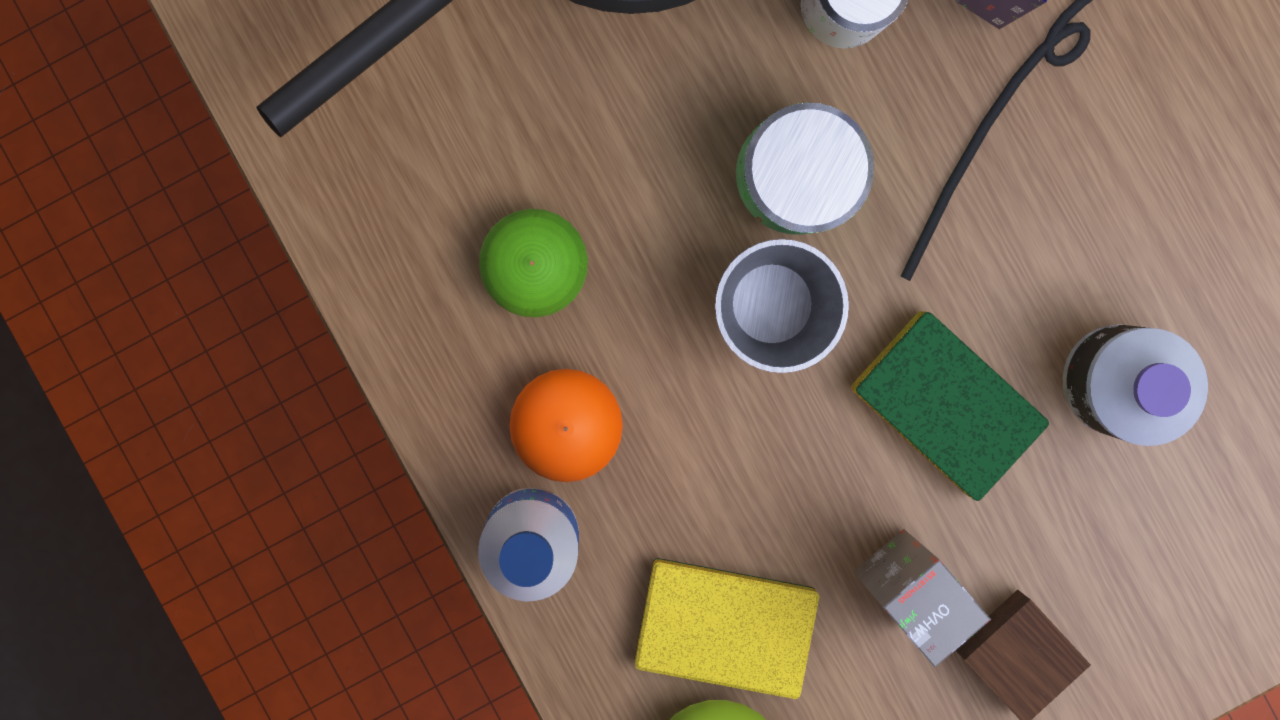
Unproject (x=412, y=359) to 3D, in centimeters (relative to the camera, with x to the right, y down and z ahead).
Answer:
(-13.8, 0.0, 174.9)

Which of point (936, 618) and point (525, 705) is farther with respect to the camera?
point (525, 705)

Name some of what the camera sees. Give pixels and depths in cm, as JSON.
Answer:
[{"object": "bottle", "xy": [1135, 384], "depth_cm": 162.1}, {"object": "can", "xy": [805, 169], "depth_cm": 163.9}]

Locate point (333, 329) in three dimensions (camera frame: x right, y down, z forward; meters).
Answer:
(-0.186, -0.018, 1.747)

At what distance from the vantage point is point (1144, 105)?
5.743ft

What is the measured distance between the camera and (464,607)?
249.0 centimetres

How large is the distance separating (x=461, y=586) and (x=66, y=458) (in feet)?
1.157

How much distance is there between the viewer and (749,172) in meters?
1.640

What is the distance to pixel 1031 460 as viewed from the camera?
175.7cm

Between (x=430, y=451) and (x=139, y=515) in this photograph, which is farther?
(x=139, y=515)

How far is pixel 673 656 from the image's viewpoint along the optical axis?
1.729 m

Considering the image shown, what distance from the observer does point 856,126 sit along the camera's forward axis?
5.383 feet

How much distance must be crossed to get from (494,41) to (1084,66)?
1.174 feet

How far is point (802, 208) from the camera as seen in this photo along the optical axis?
1.639 meters

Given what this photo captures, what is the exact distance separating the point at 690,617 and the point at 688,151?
0.281 meters

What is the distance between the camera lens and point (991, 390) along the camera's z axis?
171.4 cm

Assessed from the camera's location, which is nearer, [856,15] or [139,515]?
[856,15]

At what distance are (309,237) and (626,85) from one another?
213 mm
